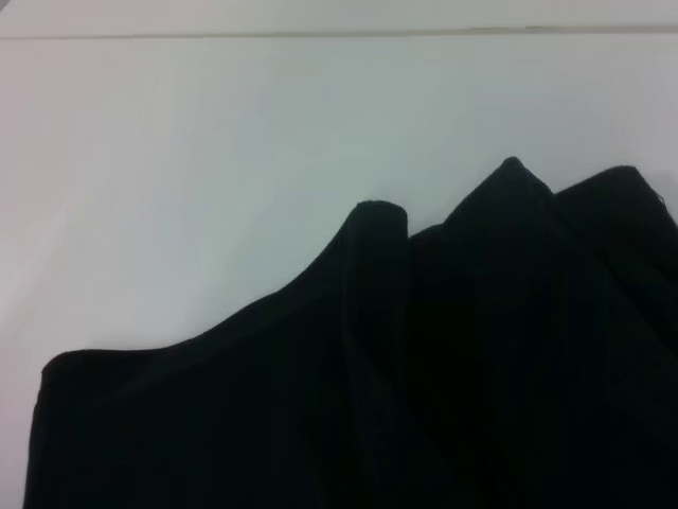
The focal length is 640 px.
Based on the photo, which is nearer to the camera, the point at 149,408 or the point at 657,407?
the point at 657,407

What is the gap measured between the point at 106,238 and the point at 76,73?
211mm

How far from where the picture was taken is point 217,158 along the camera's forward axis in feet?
1.278

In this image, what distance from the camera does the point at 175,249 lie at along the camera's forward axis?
0.359 metres

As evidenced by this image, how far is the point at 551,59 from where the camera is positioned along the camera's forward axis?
32.1 centimetres

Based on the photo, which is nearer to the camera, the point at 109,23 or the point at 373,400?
the point at 373,400

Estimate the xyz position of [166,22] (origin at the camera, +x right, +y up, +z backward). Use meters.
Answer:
(-0.141, 0.185, -0.513)

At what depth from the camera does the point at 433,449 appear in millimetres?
232

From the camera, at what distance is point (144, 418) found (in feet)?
0.951

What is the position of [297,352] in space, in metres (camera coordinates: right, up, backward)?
(-0.021, -0.041, -0.277)

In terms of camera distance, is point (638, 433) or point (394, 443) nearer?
point (638, 433)

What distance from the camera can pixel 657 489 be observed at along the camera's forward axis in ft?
0.648

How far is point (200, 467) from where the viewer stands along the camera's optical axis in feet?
0.876

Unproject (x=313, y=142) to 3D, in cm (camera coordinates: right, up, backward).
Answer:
(-1.8, 6.4, -36.1)

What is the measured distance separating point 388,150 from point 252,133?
0.323 ft

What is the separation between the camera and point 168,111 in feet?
1.448

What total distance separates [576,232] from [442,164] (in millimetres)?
81

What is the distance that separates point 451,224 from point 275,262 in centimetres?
9.3

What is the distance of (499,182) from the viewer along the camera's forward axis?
0.914 ft

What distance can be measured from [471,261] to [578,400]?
2.77 inches

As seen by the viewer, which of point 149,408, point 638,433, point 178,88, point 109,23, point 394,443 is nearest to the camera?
point 638,433

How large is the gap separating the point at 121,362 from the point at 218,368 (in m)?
0.061

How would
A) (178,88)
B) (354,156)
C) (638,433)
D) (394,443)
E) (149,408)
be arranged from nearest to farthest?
1. (638,433)
2. (394,443)
3. (149,408)
4. (354,156)
5. (178,88)
